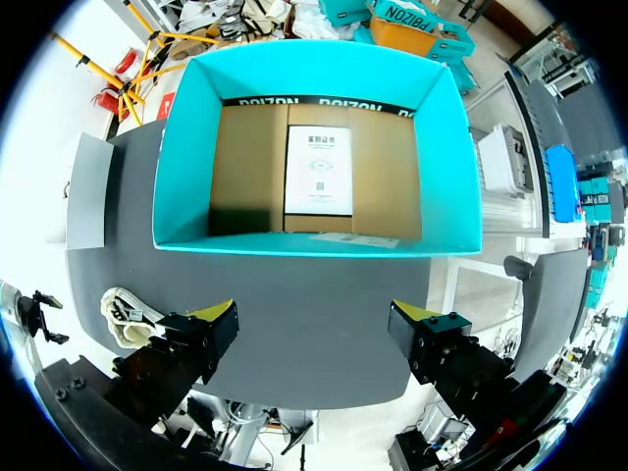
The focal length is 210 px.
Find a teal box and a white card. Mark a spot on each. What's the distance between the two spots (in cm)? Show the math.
Teal box: pixel (217, 80), depth ~ 25.5 cm
White card: pixel (319, 188), depth ~ 34.8 cm
Difference in the image plane ~ 25.6 cm
Depth difference = 34.8 - 25.5 = 9.3 cm
Total distance = sqrt(difference in the image plane**2 + depth difference**2) = sqrt(25.6**2 + 9.3**2) = 27.2 cm
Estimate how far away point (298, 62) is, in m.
0.231
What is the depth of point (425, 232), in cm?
33.7
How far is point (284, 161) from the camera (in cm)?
34.5
